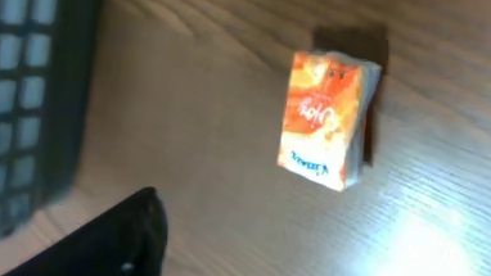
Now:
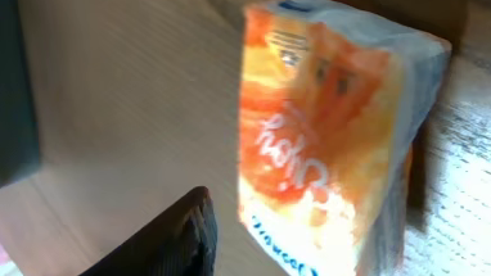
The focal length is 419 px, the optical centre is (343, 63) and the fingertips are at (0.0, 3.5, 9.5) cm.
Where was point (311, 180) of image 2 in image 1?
[327, 117]
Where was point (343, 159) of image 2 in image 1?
[341, 106]
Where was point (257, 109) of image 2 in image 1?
[298, 97]
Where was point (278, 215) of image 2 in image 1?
[308, 141]
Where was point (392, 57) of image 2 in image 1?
[360, 66]
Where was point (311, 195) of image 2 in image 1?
[326, 125]
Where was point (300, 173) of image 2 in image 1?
[320, 117]
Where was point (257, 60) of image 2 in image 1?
[298, 75]
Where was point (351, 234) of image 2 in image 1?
[343, 140]
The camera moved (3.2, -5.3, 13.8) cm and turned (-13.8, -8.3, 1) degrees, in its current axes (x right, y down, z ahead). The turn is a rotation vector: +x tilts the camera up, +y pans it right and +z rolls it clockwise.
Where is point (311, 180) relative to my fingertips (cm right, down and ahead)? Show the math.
In image 1: (327, 117)
Lens distortion: small
Corrected for the turn = (327, 117) rotated by (13.8, 8.3, -1) degrees = (388, 15)
Disparity in y = 15 - 180 = -165 px
Pixels from centre = 15 - 63 = -48 px
Depth = (focal length * move down - pixels from centre * move ahead) / disparity = (419 * (-5.3) - (-48) * 13.8) / (-165) = (-2220.7 - (-662.4)) / (-165) = -1558.3 / (-165) = 9.4 cm
Right of the camera = (x - centre x) * depth / focal length = (311 - 343) * 9.4 / 419 = -0.7 cm
Down from the camera = (y - centre y) * depth / focal length = (180 - 63) * 9.4 / 419 = 2.6 cm
From the fingertips = (right, down, depth) - fingertips = (-0.7, 2.6, 9.4) - (0.0, 3.5, 9.5) = (-0.7, -0.9, -0.1) cm
Is that point where the fingertips would close? yes
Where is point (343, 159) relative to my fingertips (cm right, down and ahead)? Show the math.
In image 1: (341, 106)
Lens distortion: small
Corrected for the turn = (341, 106) rotated by (13.8, 8.3, -1) degrees = (402, 4)
Disparity in y = 4 - 159 = -155 px
Pixels from centre = 4 - 63 = -59 px
Depth = (focal length * move down - pixels from centre * move ahead) / disparity = (419 * (-5.3) - (-59) * 13.8) / (-155) = (-2220.7 - (-814.2)) / (-155) = -1406.5 / (-155) = 9.1 cm
Right of the camera = (x - centre x) * depth / focal length = (343 - 343) * 9.1 / 419 = 0.0 cm
Down from the camera = (y - centre y) * depth / focal length = (159 - 63) * 9.1 / 419 = 2.1 cm
From the fingertips = (right, down, depth) - fingertips = (0.0, 2.1, 9.1) - (0.0, 3.5, 9.5) = (0.0, -1.4, -0.4) cm
Is that point where the fingertips would close? maybe
